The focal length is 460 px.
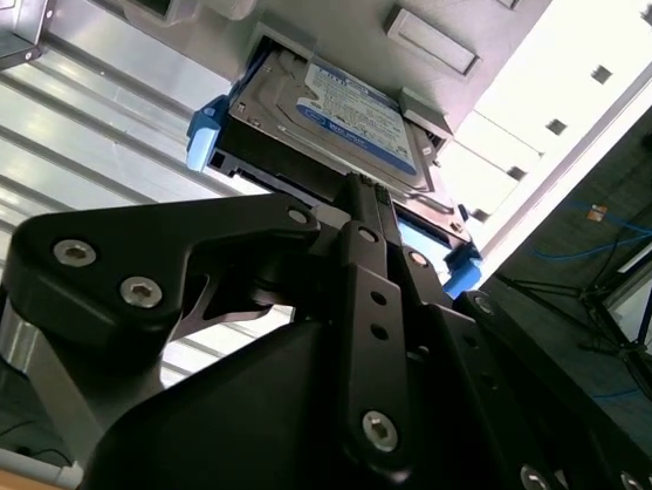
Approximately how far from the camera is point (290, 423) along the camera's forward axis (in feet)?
0.222

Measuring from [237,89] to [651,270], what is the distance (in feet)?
4.387

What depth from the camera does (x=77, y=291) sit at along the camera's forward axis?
0.225 ft

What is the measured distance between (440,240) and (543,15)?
7.37 inches

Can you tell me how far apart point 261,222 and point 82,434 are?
54 mm

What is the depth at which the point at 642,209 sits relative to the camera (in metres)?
1.248

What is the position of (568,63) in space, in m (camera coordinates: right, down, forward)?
(0.152, -0.114, 0.285)

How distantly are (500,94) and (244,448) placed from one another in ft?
0.964

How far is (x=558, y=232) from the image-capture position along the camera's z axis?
1298mm

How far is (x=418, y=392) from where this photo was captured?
8.4cm

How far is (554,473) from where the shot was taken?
0.069 m

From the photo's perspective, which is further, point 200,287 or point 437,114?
point 437,114

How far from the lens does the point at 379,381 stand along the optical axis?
7.4cm

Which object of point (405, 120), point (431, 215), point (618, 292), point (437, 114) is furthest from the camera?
point (618, 292)

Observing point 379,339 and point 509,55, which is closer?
point 379,339

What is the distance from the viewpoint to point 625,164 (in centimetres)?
118.1

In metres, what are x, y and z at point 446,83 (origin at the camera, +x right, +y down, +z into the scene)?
(0.075, -0.101, 0.285)

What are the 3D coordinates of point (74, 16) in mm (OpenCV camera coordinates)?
(-155, -141, 280)

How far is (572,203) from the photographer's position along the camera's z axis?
124.6cm

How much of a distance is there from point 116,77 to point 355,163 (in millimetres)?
209

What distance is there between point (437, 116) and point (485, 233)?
11.5 cm

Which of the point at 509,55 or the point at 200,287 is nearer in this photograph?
the point at 200,287

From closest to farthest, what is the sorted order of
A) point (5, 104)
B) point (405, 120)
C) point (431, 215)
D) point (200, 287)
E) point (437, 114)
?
point (200, 287), point (431, 215), point (405, 120), point (437, 114), point (5, 104)
